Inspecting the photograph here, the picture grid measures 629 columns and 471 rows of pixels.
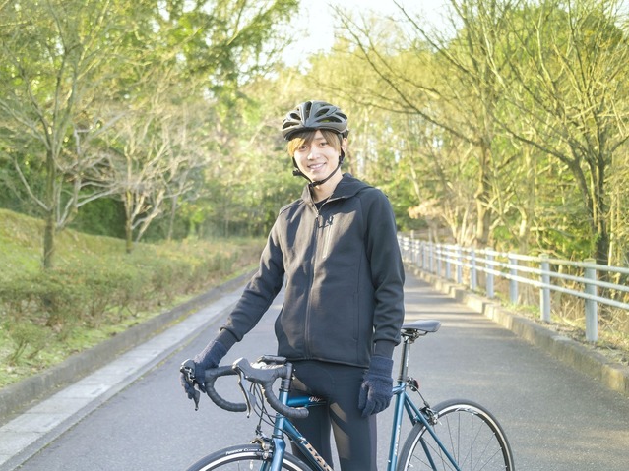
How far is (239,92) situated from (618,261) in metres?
8.93

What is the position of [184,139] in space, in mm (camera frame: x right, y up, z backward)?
(-3363, 2497, -22248)

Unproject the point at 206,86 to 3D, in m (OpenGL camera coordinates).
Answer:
(-2.33, 3.21, -18.47)

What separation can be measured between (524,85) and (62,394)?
8.52 metres

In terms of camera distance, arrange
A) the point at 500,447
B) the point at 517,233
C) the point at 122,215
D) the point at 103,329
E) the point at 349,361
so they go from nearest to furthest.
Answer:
the point at 349,361 < the point at 500,447 < the point at 103,329 < the point at 517,233 < the point at 122,215

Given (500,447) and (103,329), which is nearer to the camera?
(500,447)

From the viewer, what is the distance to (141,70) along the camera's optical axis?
1505 centimetres

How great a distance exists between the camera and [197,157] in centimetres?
2639

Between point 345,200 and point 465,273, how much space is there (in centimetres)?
2411

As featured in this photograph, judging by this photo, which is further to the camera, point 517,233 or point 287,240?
point 517,233

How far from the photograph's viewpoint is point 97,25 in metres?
12.2

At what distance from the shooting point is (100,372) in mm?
9202

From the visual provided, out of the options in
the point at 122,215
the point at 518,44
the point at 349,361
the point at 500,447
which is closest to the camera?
the point at 349,361

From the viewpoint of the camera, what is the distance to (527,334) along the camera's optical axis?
39.6ft

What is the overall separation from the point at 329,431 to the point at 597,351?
6.78 m

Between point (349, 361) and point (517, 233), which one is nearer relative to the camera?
point (349, 361)

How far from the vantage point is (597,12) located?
12713mm

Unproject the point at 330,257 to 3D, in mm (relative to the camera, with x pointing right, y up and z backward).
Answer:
(56, -77, -3047)

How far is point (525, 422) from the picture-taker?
6704 millimetres

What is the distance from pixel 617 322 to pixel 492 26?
18.3 ft

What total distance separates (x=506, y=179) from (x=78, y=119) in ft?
38.3

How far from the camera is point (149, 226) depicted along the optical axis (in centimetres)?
3437

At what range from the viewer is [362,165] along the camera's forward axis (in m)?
45.8
